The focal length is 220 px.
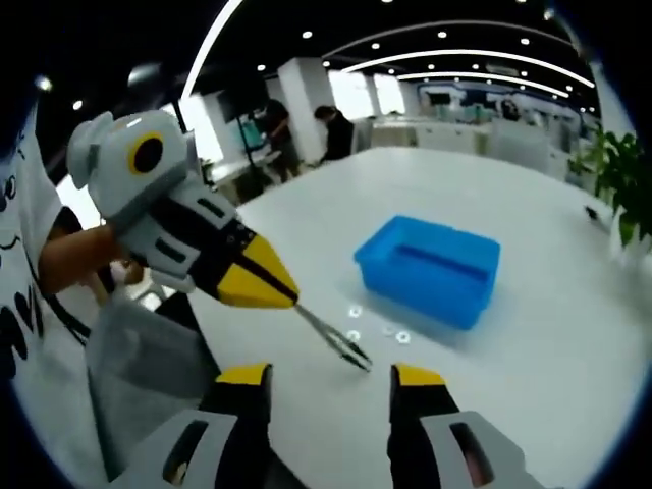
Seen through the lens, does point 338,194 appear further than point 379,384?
Yes

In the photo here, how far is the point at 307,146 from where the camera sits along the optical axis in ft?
12.936

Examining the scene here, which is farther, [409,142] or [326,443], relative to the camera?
[409,142]

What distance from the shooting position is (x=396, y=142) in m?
3.045

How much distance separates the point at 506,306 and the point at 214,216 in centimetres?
33.2

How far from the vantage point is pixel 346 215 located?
481 mm

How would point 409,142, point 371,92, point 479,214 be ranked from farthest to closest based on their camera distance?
point 371,92
point 409,142
point 479,214

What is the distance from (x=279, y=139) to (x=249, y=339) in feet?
8.200

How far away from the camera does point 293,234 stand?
0.465 m

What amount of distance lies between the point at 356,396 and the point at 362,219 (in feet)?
1.157

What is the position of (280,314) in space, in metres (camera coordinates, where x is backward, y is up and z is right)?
(-0.291, -0.075, -0.067)

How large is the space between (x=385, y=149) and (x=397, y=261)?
0.957 meters

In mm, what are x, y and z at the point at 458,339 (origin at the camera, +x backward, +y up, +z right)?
(-198, -88, 145)

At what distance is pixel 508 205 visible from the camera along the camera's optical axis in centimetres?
38.0

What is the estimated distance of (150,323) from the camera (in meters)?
0.216

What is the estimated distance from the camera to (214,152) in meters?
3.588

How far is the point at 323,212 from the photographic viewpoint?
524 mm
